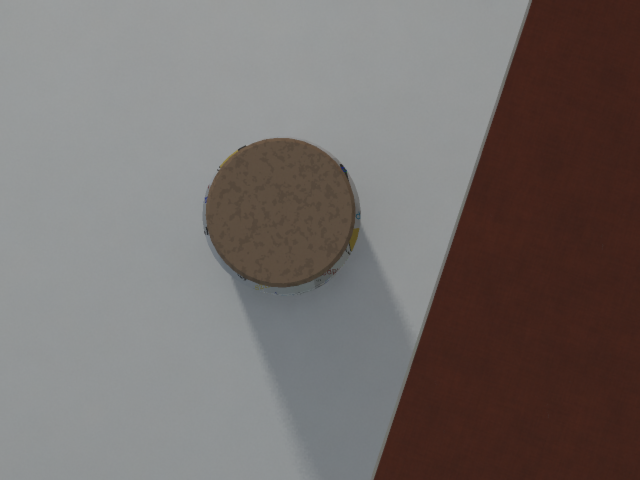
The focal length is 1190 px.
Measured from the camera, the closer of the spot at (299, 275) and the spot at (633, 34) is the spot at (299, 275).
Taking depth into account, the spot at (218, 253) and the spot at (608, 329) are 1.1 m apart.
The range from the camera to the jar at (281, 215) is 0.6 m.
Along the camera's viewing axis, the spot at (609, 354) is 1.6 m out.
